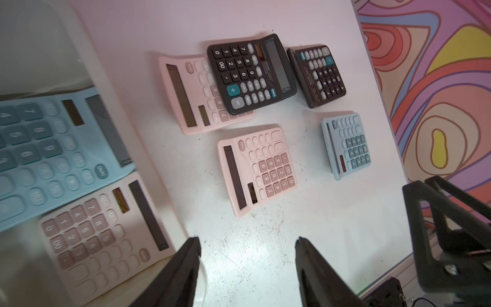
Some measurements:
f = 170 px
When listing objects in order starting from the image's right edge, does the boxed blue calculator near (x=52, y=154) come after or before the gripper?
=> after
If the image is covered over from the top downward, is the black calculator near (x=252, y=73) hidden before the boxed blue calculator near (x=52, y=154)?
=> yes
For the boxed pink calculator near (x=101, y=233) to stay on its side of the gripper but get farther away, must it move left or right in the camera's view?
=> left
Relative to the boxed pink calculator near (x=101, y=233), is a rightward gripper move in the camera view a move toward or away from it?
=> away from
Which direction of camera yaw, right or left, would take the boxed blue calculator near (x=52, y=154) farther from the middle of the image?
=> right
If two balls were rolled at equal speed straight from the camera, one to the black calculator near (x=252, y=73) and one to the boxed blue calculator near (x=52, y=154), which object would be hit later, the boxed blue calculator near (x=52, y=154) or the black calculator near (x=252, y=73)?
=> the black calculator
